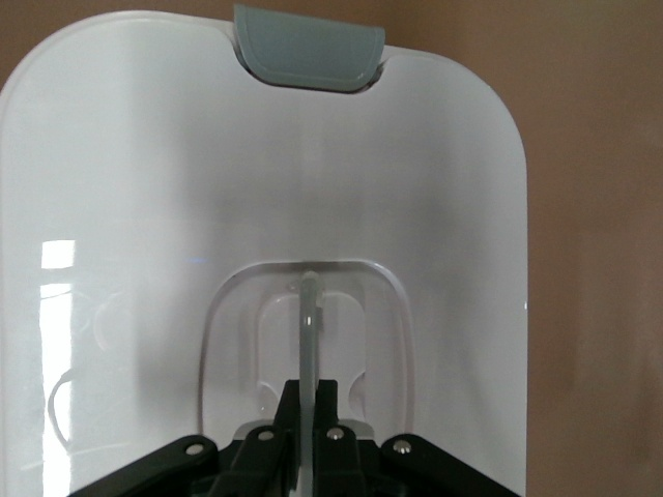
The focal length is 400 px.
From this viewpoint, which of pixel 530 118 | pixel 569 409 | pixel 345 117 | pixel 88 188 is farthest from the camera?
pixel 569 409

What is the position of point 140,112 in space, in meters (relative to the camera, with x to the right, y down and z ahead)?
(-0.086, -0.062, 0.177)

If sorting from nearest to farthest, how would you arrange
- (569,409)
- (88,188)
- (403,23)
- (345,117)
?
(88,188) < (345,117) < (403,23) < (569,409)

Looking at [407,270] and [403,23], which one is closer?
[407,270]

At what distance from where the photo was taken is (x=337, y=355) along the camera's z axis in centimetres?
21.3

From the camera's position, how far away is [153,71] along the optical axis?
0.174 meters

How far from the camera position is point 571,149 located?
1.317 ft

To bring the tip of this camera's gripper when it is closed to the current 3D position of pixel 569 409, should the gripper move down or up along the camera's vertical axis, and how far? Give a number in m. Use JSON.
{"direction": "down", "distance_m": 0.101}

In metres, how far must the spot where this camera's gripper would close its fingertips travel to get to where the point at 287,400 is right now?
0.025

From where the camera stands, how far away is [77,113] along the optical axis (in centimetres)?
16.7

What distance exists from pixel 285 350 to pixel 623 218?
1.341ft

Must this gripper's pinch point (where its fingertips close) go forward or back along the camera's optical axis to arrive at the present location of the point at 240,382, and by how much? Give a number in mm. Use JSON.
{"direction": "forward", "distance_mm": 34}

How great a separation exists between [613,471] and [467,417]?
14.00 inches

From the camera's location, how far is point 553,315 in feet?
1.322

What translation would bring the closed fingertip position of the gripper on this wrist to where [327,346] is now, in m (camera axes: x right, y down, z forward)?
(0.007, -0.013, 0.047)

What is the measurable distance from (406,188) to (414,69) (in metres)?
0.060

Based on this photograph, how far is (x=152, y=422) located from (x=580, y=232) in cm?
41.7

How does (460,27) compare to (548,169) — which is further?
(548,169)

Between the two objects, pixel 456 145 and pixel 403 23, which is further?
pixel 403 23

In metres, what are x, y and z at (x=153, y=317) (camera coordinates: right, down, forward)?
(-0.084, 0.030, 0.186)

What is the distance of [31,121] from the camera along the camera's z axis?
6.29 inches

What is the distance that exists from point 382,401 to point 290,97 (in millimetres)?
165

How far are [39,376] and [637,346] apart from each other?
1.759 ft

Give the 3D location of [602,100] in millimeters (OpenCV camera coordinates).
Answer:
(276, -157, 410)

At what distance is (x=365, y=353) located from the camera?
0.217 meters

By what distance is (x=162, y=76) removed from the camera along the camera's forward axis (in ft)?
0.576

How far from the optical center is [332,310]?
0.212 meters
